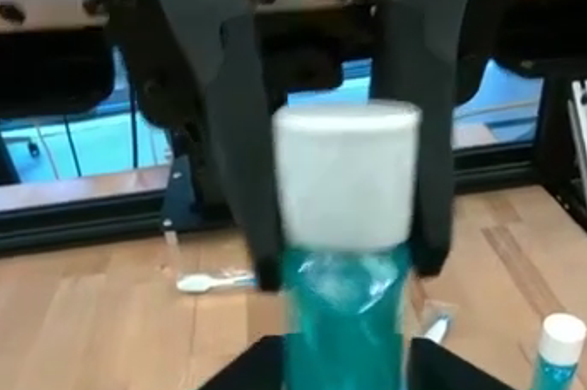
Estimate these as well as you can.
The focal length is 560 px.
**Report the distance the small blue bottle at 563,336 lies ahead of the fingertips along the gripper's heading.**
179 mm

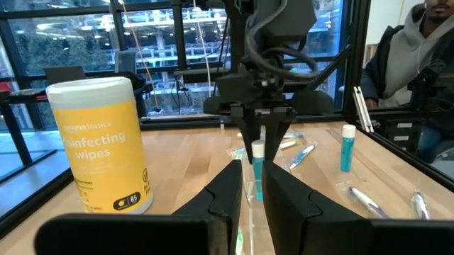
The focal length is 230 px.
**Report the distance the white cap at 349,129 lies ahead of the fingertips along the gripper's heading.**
318 mm

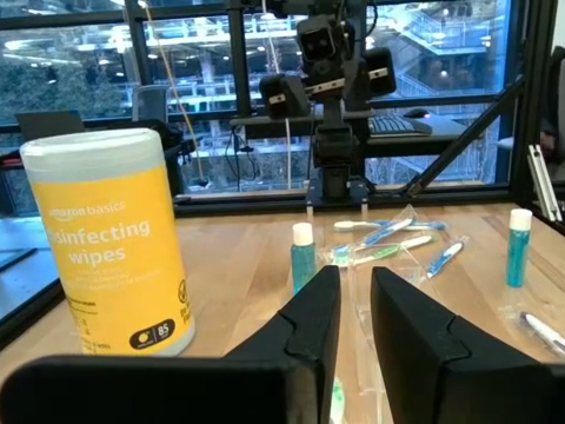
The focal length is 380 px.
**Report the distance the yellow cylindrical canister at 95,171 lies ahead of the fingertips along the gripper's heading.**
187 mm

